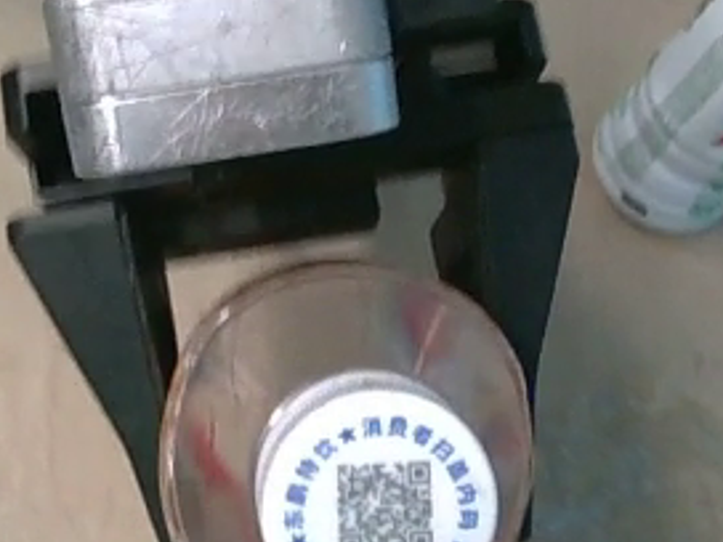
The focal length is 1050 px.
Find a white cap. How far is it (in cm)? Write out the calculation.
Location: (381, 511)
Edge pixels: (259, 502), (498, 502)
Size in the image = 498 − 259 = 239 px
True size ≈ 2.9 cm
Distance = focal length × true size ÷ size in the image = 1050 × 2.9 ÷ 239 = 12.7 cm
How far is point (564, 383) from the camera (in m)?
0.405
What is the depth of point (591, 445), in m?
0.396
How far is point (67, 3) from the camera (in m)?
0.122
